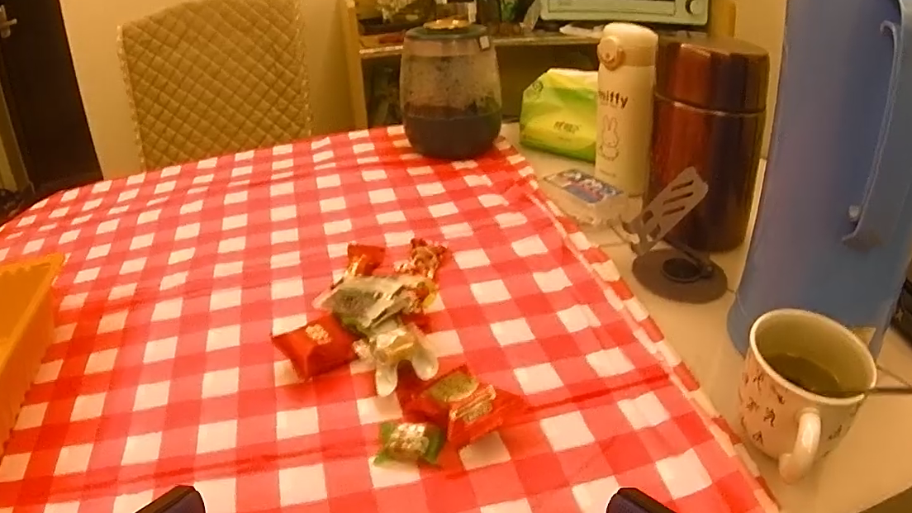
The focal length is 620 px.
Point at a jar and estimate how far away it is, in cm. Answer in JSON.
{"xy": [449, 65], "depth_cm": 67.8}
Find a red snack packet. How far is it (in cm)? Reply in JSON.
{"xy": [321, 344], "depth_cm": 43.3}
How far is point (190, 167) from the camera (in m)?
0.82
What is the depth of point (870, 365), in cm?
30.0
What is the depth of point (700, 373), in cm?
41.1
